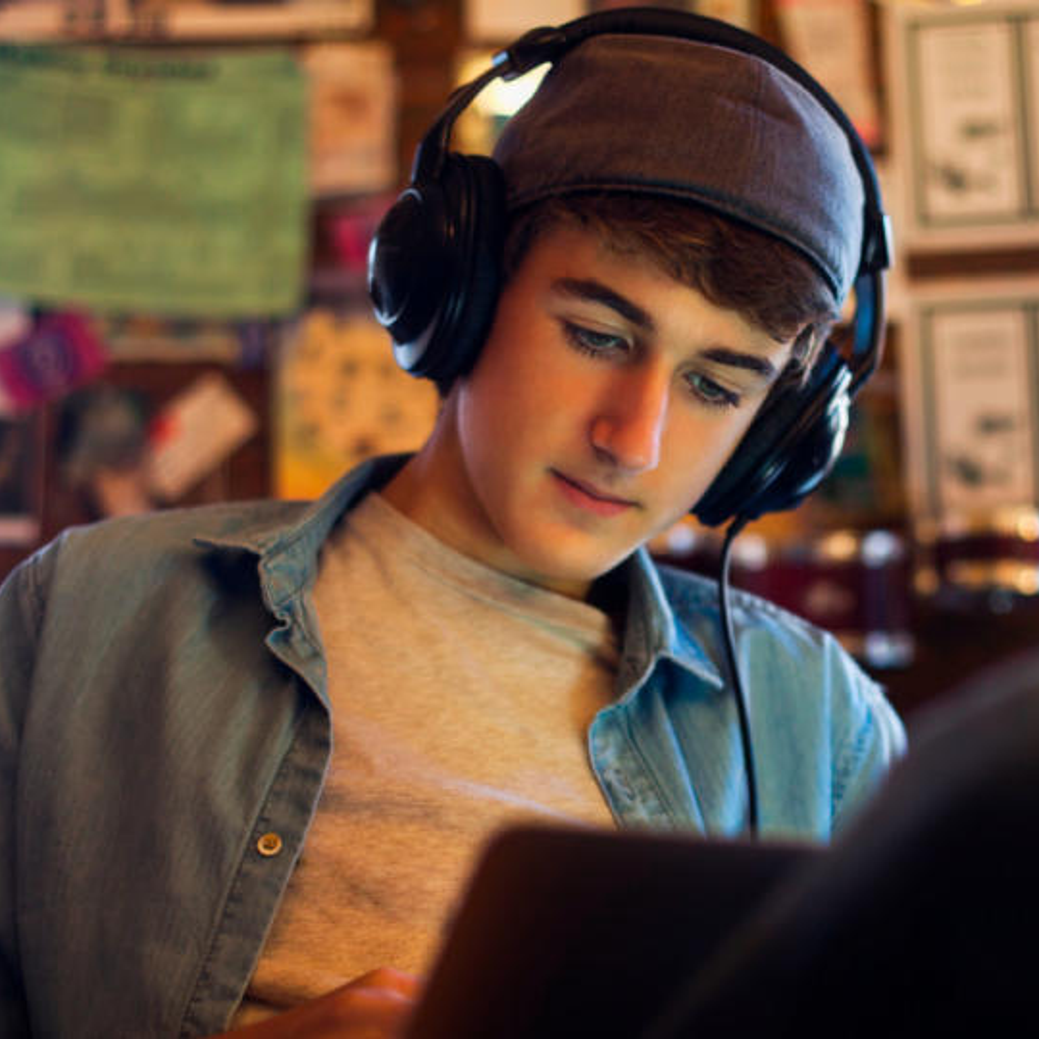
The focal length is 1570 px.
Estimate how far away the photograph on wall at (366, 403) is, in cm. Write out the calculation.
Edge pixels: (315, 308), (315, 498)
Real span ≈ 22.8 cm
Span in the image = 498 − 308 = 190 px
Depth = focal length × real span / span in the image = 1570 × 22.8 / 190 = 188.4 cm
